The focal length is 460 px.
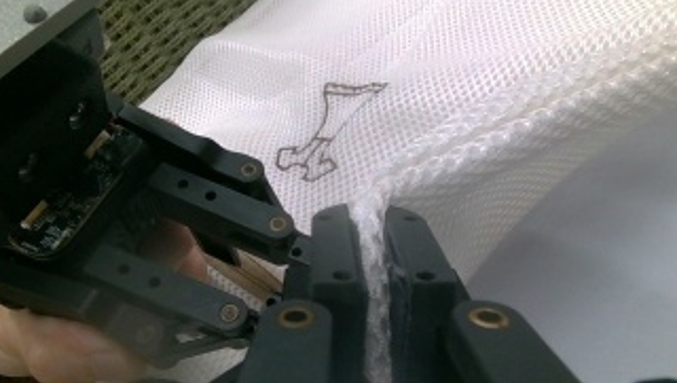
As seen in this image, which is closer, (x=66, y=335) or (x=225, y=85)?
(x=66, y=335)

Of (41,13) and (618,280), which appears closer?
(41,13)

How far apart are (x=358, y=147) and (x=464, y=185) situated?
0.386 ft

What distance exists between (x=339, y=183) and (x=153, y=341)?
0.436 ft

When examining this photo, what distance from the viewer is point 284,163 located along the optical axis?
26.4 centimetres

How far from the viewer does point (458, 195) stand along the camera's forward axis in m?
0.137

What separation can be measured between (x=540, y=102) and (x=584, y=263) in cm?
8.9

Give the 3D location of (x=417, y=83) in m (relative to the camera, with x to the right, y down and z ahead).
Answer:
(0.043, -0.058, 0.254)

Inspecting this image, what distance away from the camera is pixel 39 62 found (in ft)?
0.358

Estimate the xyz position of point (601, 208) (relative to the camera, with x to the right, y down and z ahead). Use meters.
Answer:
(0.110, 0.007, 0.194)

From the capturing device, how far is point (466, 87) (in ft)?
0.771

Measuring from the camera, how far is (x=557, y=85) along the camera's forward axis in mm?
126

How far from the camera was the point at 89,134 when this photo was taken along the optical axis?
12.8 centimetres

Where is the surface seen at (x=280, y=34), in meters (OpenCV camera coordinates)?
(-0.045, -0.119, 0.355)

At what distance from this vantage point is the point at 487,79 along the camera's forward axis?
0.232 meters

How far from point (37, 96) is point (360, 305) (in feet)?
0.297

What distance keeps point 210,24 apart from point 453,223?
318 mm

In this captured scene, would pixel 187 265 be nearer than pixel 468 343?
No

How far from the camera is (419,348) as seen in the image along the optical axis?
7.7 centimetres

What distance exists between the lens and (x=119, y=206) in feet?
0.452

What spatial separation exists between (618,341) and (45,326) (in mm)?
190

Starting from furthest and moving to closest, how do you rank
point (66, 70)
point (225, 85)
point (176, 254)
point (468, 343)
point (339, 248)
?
point (225, 85)
point (176, 254)
point (66, 70)
point (339, 248)
point (468, 343)

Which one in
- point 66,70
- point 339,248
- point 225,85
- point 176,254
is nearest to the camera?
point 339,248
